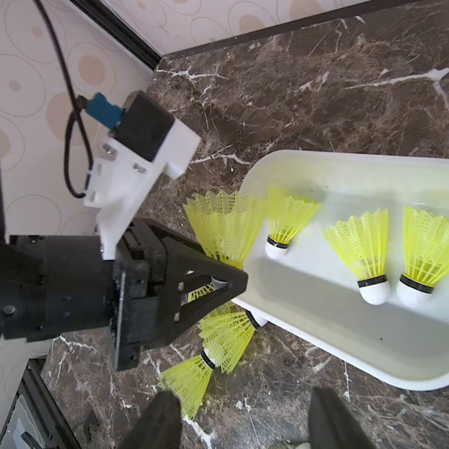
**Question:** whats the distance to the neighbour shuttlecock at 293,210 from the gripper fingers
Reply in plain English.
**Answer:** The Euclidean distance from the gripper fingertips to the neighbour shuttlecock at 293,210 is 25.2 cm.

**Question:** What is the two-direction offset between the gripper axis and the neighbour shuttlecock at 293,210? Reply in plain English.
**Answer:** The alignment correction needed for the neighbour shuttlecock at 293,210 in the gripper's own frame is 5.0 cm to the right and 4.2 cm down.

